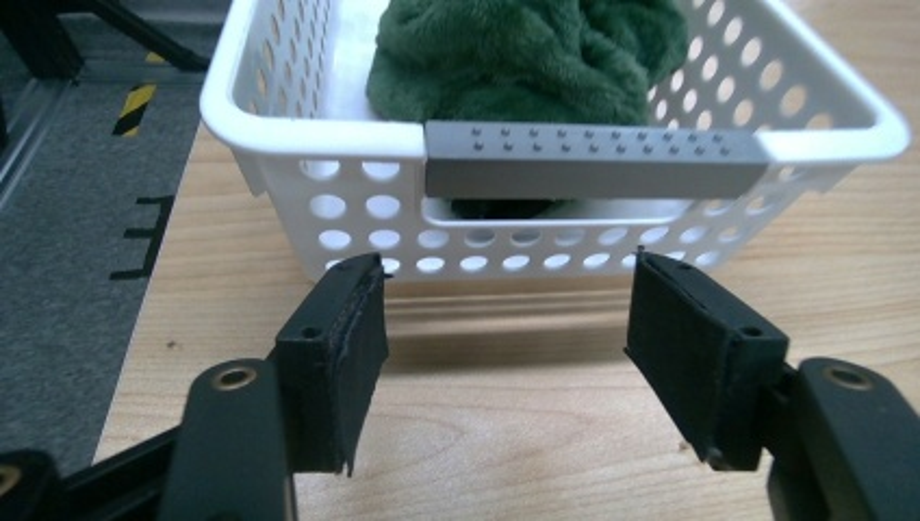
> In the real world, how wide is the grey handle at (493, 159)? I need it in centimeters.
approx. 1.6 centimeters
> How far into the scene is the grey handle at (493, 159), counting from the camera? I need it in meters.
approx. 0.102 meters
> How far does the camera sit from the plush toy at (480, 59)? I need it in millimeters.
approx. 166 millimeters
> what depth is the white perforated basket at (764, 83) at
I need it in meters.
approx. 0.160 meters
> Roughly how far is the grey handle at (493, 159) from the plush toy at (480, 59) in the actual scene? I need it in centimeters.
approx. 8.0 centimeters
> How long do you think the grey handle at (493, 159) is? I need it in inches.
approx. 3.2 inches
